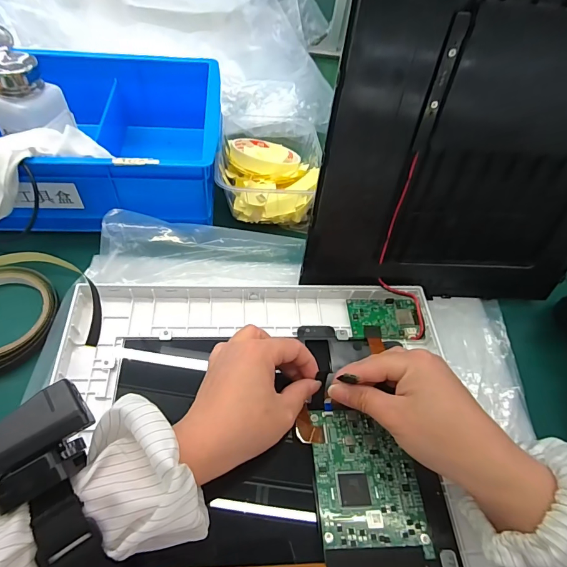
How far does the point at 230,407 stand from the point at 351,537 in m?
0.117

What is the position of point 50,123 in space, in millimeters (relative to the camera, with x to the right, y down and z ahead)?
(-210, -141, 334)

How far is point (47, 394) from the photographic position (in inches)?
7.30

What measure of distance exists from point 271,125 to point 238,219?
161 millimetres

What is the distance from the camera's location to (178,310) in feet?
1.065

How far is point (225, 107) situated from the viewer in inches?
19.76

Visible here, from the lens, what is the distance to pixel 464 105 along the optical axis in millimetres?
266

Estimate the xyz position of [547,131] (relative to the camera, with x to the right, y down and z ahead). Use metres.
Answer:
(0.182, -0.103, 0.285)

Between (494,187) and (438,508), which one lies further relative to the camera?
(494,187)

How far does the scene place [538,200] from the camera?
0.320 metres

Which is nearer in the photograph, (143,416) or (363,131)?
(143,416)

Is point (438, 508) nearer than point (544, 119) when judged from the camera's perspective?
Yes

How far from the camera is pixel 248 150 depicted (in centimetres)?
46.5

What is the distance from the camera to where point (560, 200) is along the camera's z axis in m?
0.322

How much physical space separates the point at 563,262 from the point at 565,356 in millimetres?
86

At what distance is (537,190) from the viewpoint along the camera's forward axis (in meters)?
0.314

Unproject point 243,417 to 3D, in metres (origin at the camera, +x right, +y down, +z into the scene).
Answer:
(-0.024, 0.079, 0.214)

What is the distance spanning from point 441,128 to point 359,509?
0.260 m

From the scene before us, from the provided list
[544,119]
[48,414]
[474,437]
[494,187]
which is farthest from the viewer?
[494,187]

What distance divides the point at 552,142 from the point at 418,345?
0.175m

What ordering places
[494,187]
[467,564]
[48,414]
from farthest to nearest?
[494,187] → [467,564] → [48,414]

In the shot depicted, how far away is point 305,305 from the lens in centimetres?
34.4

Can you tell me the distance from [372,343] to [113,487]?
224mm
